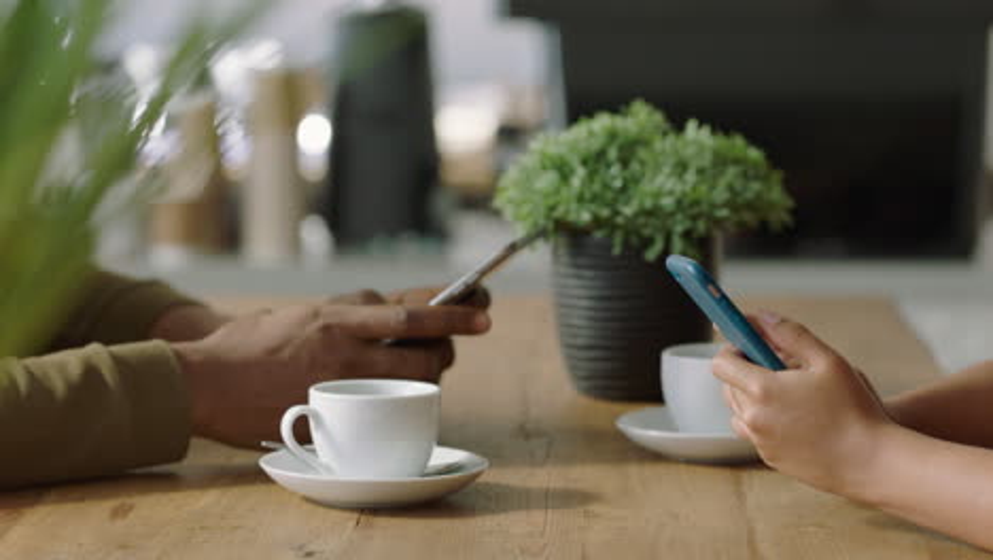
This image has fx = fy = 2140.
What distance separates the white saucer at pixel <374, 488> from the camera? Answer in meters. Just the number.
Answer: 1.35
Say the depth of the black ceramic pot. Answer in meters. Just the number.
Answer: 1.78
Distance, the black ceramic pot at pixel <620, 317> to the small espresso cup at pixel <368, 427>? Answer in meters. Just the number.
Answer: 0.44
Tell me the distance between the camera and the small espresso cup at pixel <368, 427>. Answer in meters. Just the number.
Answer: 1.39
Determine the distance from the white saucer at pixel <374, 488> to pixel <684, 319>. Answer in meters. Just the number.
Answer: 0.50
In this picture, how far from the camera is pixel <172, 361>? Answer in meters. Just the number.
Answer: 1.48
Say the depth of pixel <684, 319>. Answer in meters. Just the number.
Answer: 1.78
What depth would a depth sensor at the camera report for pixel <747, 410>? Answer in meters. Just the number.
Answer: 1.33
